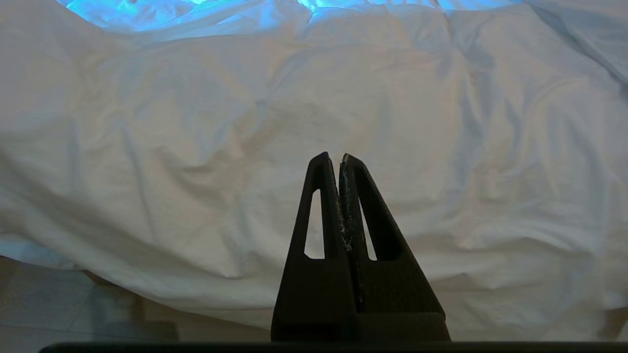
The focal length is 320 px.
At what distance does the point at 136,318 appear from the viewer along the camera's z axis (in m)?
0.849

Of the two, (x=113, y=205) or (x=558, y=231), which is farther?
(x=113, y=205)

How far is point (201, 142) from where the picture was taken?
0.431 metres

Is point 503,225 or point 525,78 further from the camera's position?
point 525,78

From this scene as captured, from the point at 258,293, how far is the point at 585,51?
0.665 meters

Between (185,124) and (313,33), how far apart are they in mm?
336

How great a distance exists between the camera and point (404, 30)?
2.106ft

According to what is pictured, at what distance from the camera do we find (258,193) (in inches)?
16.80

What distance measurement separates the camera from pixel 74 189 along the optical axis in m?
0.436

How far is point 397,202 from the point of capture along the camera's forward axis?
403 mm

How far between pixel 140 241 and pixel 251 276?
16.1 centimetres

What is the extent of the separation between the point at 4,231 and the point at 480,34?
84.3 centimetres

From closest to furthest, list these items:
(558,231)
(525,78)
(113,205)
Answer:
(558,231) → (113,205) → (525,78)

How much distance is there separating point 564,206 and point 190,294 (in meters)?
0.523

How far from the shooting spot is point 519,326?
1.381ft

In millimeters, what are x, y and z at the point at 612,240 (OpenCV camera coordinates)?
(353, 76, 378)

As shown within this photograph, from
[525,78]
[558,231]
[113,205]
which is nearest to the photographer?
[558,231]

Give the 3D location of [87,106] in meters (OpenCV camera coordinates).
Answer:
(-0.338, -0.104, 0.461)

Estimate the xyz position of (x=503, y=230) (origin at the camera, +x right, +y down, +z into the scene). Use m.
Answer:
(0.236, 0.067, 0.401)

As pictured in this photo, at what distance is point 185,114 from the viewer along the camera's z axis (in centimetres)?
45.1

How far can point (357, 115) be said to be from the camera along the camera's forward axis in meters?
0.433

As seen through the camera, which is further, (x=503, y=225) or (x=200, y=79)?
(x=200, y=79)

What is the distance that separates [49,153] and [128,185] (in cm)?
13.6
